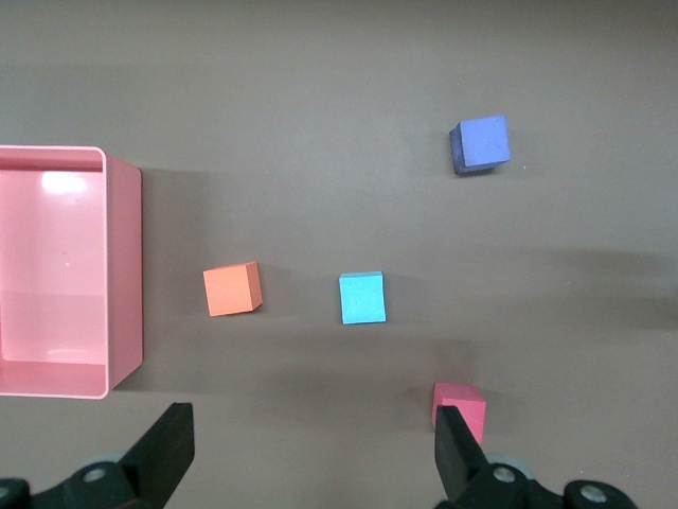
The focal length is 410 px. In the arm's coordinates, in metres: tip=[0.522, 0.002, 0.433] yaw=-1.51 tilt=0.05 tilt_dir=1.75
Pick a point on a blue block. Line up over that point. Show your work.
Blue block: at (361, 288)
Spot straight below the gripper: (350, 278)
Error right in the picture ~ 0.015 m
Error up in the picture ~ -0.014 m
Picture right, in the arm's axes = (cos(yaw), sin(yaw)) = (cos(-1.51), sin(-1.51)) = (0.061, -0.998)
Picture up, in the arm's axes = (-sin(yaw), cos(yaw)) = (0.998, 0.061)
Move = error right * picture right + error up * picture up = 0.015 * (0.061, -0.998) + (-0.014) * (0.998, 0.061) = (-0.013, -0.016) m
Target = tip + move = (0.522, 0.002) + (-0.013, -0.016) = (0.509, -0.014) m
Distance to move = sqrt((-0.013)**2 + (-0.016)**2) = 0.021 m
Lined up to begin with (within 0.02 m)? 0.021 >= 0.02, so no
